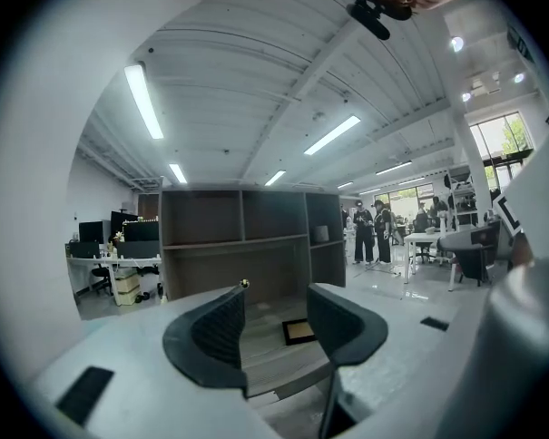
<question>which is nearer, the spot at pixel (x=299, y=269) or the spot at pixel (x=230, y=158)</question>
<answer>spot at pixel (x=299, y=269)</answer>
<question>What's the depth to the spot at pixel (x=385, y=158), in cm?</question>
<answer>307.1</answer>
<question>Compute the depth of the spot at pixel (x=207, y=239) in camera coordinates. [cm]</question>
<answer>59.1</answer>
